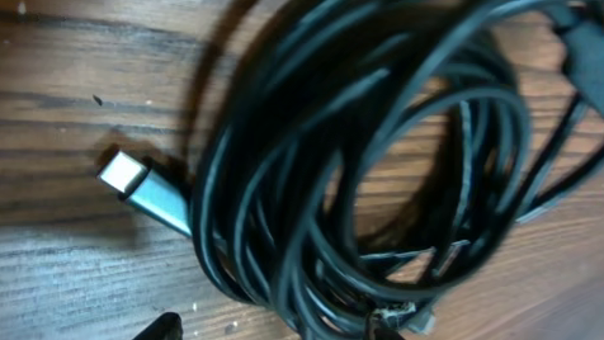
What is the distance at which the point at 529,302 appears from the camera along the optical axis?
275 mm

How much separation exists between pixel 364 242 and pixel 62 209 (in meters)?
0.096

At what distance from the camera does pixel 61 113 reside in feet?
0.251

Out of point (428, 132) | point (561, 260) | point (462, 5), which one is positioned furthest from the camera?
point (561, 260)

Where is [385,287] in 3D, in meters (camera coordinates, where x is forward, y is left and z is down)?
(0.111, -0.022, 0.032)

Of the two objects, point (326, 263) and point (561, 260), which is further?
point (561, 260)

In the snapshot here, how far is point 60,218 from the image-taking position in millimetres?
86

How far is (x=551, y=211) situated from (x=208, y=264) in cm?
18.8

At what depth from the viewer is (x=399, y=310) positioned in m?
0.129

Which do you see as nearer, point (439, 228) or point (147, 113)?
point (147, 113)

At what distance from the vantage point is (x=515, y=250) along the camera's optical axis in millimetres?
218

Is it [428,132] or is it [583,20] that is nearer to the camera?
[583,20]

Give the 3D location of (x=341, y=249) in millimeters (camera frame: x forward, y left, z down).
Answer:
(101, -10, 20)

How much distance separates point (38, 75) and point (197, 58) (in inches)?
1.15

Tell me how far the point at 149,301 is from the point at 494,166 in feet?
0.371

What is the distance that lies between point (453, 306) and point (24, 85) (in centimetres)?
21.1

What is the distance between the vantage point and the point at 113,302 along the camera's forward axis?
104mm

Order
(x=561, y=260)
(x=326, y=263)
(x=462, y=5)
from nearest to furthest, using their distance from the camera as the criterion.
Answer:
(x=462, y=5)
(x=326, y=263)
(x=561, y=260)

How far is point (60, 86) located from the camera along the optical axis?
0.243ft

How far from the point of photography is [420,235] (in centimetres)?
15.4

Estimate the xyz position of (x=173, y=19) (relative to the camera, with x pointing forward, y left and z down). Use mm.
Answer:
(79, 25, -29)

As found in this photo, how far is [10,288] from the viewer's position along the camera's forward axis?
0.088m

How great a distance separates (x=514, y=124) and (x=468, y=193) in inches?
1.06
